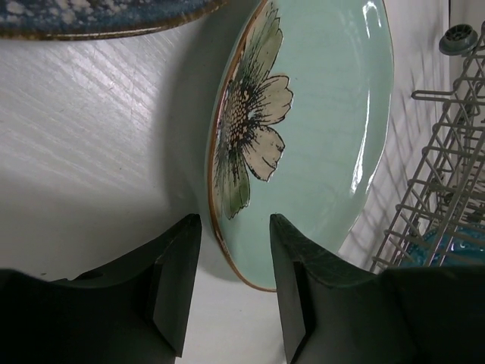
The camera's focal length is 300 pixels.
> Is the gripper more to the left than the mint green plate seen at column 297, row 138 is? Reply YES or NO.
YES.
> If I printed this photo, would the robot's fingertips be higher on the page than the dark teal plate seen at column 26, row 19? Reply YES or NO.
NO.
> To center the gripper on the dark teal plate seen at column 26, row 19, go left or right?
Left, no doubt.
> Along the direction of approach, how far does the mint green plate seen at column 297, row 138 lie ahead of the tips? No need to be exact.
Around 0.06 m forward.
